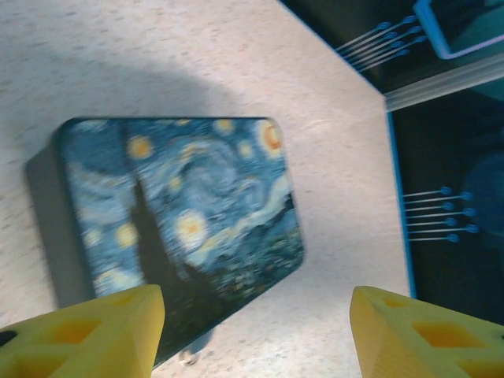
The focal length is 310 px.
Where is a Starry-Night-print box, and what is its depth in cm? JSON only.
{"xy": [177, 204], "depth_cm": 17.7}
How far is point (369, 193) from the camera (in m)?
0.60
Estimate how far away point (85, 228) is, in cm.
13.8
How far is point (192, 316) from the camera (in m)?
0.17
